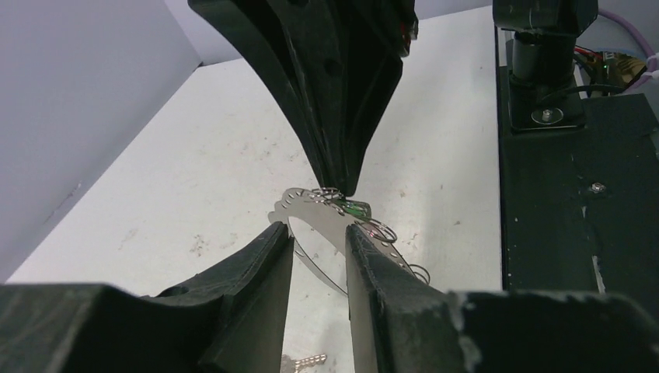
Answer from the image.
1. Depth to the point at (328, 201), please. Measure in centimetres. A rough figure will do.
Approx. 18cm
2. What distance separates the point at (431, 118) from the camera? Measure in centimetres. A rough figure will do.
Approx. 44cm
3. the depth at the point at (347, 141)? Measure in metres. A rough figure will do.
Approx. 0.17m
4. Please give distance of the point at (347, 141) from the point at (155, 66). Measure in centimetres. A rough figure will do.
Approx. 82cm
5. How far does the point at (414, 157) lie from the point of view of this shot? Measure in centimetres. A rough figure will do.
Approx. 41cm
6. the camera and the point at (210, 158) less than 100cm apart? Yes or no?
Yes
